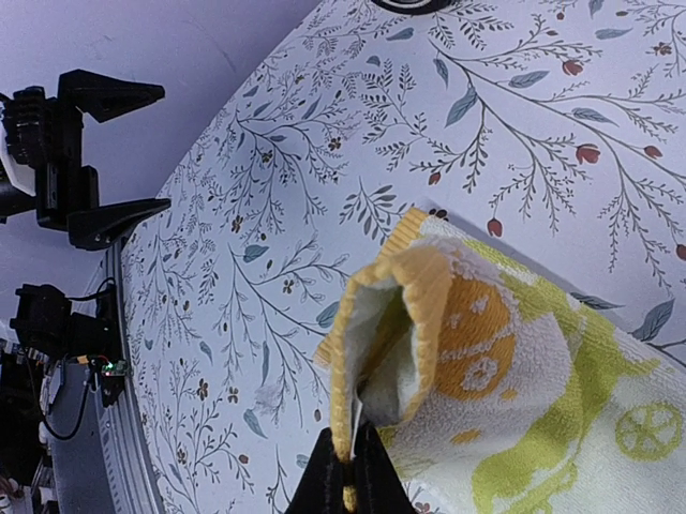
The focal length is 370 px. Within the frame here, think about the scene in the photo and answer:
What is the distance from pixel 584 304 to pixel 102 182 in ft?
2.129

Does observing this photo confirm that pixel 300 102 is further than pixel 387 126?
Yes

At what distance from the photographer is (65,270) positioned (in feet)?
1.909

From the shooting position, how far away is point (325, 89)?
346mm

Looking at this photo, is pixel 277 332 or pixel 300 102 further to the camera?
pixel 300 102

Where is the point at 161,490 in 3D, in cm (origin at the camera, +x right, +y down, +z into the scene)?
(-19.2, 24.8, 29.5)

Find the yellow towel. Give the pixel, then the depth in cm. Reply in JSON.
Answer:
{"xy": [504, 396], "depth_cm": 13.1}

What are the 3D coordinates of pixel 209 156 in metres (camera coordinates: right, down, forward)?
(-0.177, -0.129, 0.447)

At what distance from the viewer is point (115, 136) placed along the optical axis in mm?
479

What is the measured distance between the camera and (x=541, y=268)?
176 millimetres

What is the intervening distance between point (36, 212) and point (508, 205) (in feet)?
1.046

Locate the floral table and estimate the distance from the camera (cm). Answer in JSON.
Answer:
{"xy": [268, 214], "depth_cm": 32.5}

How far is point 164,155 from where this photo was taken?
0.549m

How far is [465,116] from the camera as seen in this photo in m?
0.236

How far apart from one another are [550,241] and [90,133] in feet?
1.970

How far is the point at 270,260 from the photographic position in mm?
303

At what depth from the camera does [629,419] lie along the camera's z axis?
121 mm

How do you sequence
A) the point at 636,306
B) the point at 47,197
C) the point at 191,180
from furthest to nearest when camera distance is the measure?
the point at 191,180 → the point at 47,197 → the point at 636,306

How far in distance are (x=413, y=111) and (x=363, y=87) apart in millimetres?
70
